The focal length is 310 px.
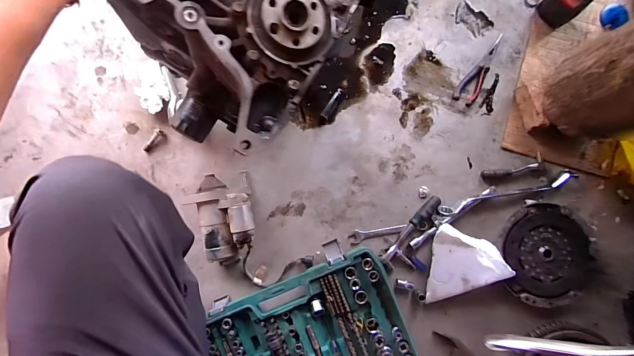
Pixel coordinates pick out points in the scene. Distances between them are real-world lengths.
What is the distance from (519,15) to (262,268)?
2.892 ft

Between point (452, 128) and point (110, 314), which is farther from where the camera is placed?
point (452, 128)

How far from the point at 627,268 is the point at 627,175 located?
0.230m

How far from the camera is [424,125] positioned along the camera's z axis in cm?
75.6

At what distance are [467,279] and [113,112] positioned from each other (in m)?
0.916

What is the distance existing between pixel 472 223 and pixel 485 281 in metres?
0.135

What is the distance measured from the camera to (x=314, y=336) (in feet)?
2.289

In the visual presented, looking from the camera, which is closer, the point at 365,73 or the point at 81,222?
the point at 81,222

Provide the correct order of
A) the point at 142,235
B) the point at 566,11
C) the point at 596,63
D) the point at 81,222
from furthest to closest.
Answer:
the point at 566,11 > the point at 596,63 > the point at 142,235 > the point at 81,222

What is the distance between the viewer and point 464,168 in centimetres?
75.5

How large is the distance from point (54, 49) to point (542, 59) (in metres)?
1.181

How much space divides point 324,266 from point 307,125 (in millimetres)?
332

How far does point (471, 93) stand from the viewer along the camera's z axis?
754mm

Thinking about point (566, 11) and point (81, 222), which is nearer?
point (81, 222)

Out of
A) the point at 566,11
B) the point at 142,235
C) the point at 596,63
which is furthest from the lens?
the point at 566,11

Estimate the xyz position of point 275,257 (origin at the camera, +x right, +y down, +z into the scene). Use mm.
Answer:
(-98, 189, 738)

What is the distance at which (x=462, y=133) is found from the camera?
0.757 m

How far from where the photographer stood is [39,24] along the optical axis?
10.58 inches

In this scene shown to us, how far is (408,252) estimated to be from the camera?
2.438 ft

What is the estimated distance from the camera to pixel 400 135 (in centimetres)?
75.8

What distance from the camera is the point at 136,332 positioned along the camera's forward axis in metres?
0.341

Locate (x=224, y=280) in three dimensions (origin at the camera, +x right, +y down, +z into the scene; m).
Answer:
(-0.219, 0.243, 0.731)

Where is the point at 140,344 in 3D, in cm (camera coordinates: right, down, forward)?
(-19.5, 18.5, 34.3)
